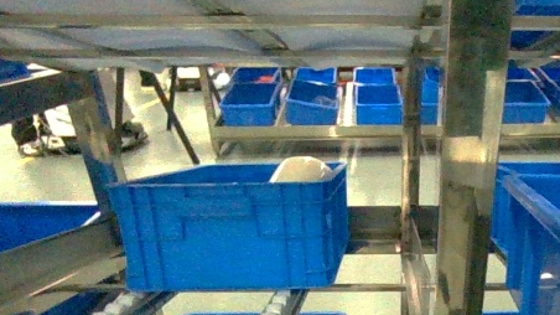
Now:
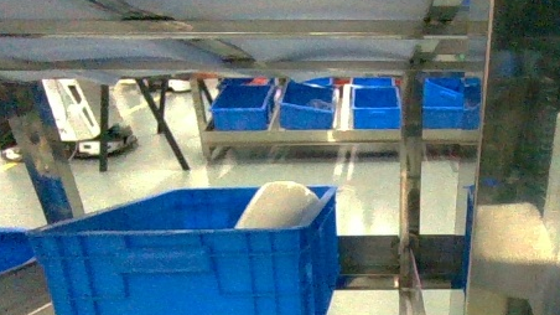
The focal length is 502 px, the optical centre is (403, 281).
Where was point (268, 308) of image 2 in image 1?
[296, 247]
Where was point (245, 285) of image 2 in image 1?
[279, 228]
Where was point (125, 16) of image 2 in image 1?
[209, 12]
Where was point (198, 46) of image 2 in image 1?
[248, 36]
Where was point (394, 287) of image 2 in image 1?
[396, 251]
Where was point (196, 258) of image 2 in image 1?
[240, 205]
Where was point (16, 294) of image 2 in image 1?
[76, 251]
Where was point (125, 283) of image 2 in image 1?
[183, 226]
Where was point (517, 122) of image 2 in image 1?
[466, 62]
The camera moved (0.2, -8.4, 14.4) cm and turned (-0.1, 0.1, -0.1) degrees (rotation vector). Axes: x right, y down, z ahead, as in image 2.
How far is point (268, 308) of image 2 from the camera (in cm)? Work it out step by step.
Same point in image 1: (296, 247)
Lens distortion: small
Corrected for the turn = (296, 247) rotated by (0.1, -0.1, 0.1) degrees = (295, 246)
Parallax in y = 246 − 308 = -62 px
Pixels from centre = 246 − 281 = -35 px
Depth = (focal length × move down − pixels from centre × move ahead) ÷ parallax = (502 × (-8.4) − (-35) × 14.4) ÷ (-62) = (-4216.8 − (-504)) ÷ (-62) = -3712.8 ÷ (-62) = 59.9 cm
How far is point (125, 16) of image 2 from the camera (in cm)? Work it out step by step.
Same point in image 1: (209, 12)
Lens distortion: small
Corrected for the turn = (209, 12) rotated by (0.1, -0.1, 0.1) degrees = (208, 10)
Parallax in x = 208 − 125 = 83 px
Pixels from centre = 208 − 403 = -195 px
Depth = (focal length × move right − pixels from centre × move ahead) ÷ parallax = (502 × 0.2 − (-195) × 14.4) ÷ 83 = (100.4 − (-2808)) ÷ 83 = 2908.4 ÷ 83 = 35.0 cm
